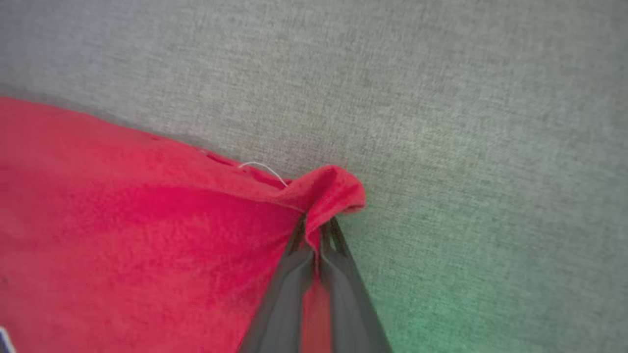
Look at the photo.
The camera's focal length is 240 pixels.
Relative to the camera, pixel (559,259) sits at a depth of 9 cm.
The depth of pixel (429,300) is 9 cm.
Relative to the camera, pixel (409,28) sits at a depth of 10 cm.
Pixel (348,193) lies at roughly 9 cm from the camera.
The scene depth at pixel (483,331) is 9 cm.
In this image, the depth of pixel (135,302) is roughly 10 cm.
As the crow flies, pixel (559,259) to pixel (135,302) is 17 cm.
